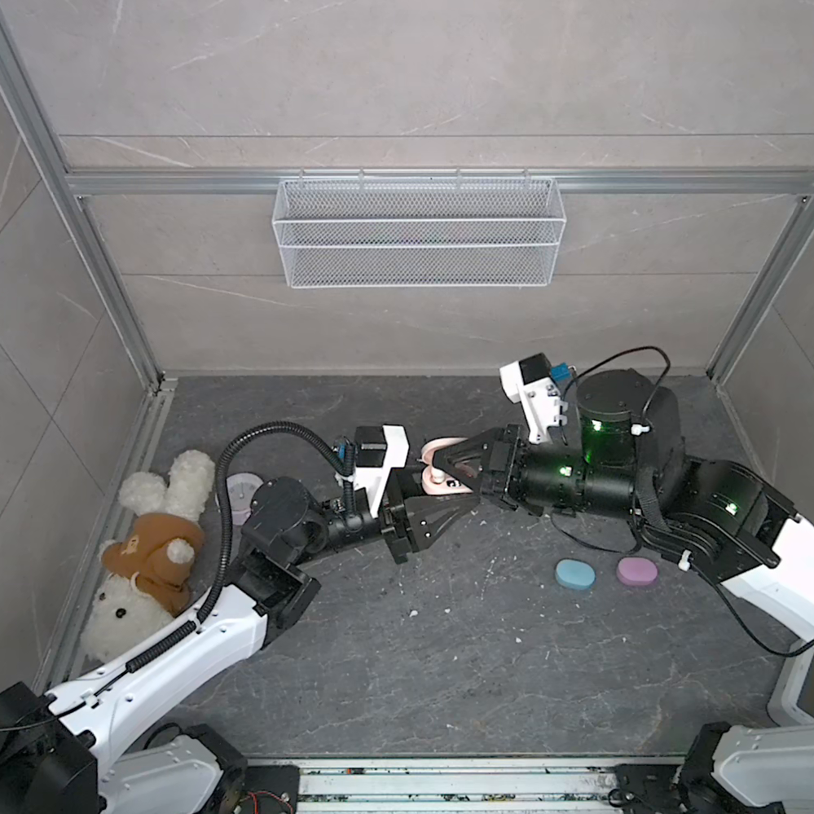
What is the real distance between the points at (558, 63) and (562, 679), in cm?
86.0
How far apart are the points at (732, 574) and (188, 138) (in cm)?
91.2
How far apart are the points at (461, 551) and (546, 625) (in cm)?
17.3
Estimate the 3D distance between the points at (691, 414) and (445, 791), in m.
0.822
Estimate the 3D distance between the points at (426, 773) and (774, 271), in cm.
100.0
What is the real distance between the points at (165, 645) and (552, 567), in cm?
62.3
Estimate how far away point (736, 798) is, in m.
0.626
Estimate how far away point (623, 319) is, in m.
1.170
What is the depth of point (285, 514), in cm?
54.2
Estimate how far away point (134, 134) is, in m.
0.895
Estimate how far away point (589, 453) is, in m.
0.467
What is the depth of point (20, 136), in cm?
85.9
